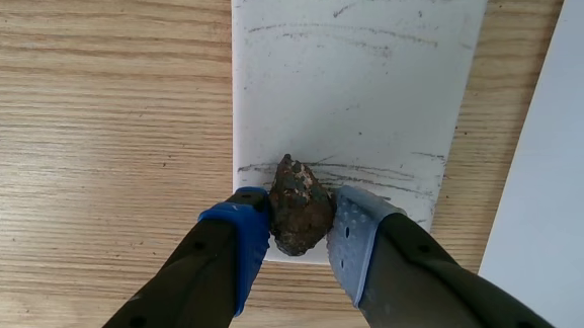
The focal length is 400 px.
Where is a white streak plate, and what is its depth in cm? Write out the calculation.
Pixel: (361, 86)
Edges: (233, 91), (464, 91)
Span in the image = 464 - 233 = 231 px
Physical span ≈ 5.8 cm
Distance = focal length × physical span / span in the image = 400 × 5.8 / 231 = 10.0 cm
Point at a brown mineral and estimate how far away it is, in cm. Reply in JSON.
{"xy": [298, 206], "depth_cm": 12.6}
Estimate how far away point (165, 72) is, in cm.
11.2
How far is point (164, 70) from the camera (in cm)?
11.2
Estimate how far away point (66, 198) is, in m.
0.133
